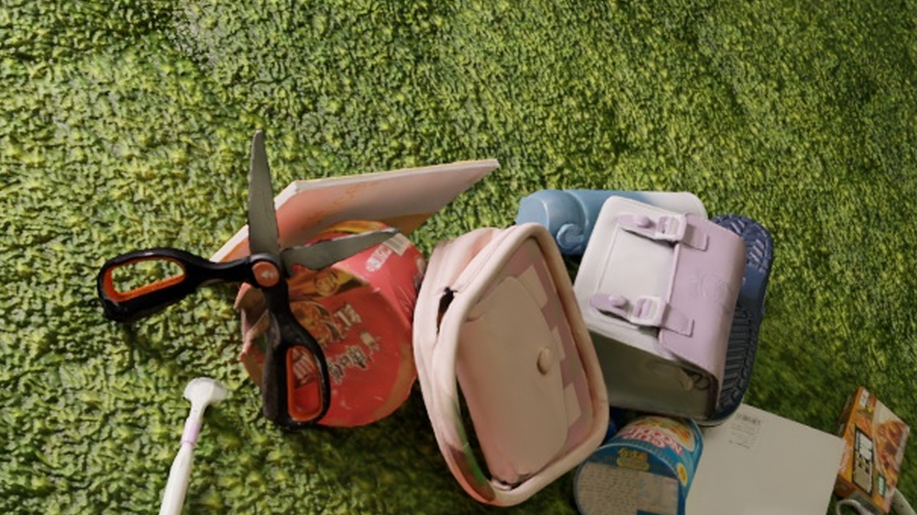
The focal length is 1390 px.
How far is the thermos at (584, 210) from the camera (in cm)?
136.6
